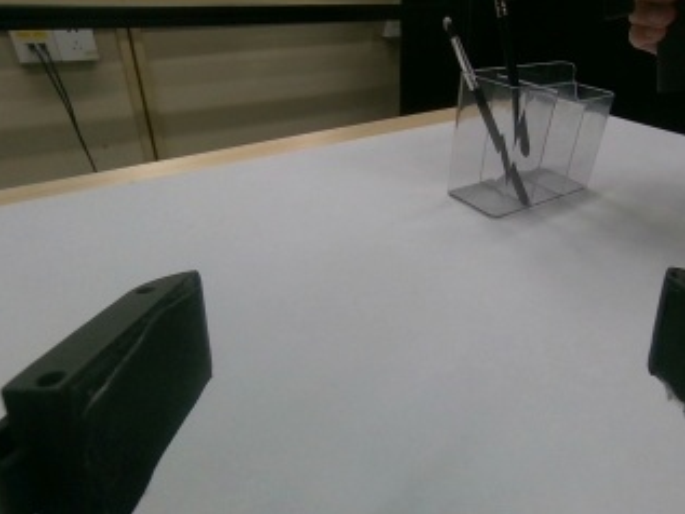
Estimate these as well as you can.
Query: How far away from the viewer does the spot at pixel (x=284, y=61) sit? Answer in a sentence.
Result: The z-distance from the camera to the spot at pixel (x=284, y=61) is 1571 millimeters.
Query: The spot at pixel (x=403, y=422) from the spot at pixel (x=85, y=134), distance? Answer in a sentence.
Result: The real-world distance between the spot at pixel (x=403, y=422) and the spot at pixel (x=85, y=134) is approximately 1402 millimeters.
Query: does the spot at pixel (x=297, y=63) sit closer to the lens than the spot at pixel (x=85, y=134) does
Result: No.
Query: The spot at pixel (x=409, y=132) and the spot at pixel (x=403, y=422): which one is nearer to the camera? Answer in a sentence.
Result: From the camera's viewpoint, the closer of the spot at pixel (x=409, y=132) and the spot at pixel (x=403, y=422) is the spot at pixel (x=403, y=422).
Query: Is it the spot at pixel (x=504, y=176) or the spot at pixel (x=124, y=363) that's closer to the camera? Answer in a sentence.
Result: Between the spot at pixel (x=504, y=176) and the spot at pixel (x=124, y=363), the one that comes first in depth is the spot at pixel (x=124, y=363).
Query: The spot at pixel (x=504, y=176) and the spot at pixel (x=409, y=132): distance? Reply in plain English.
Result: Straight-line distance, the spot at pixel (x=504, y=176) to the spot at pixel (x=409, y=132): 215 millimeters.
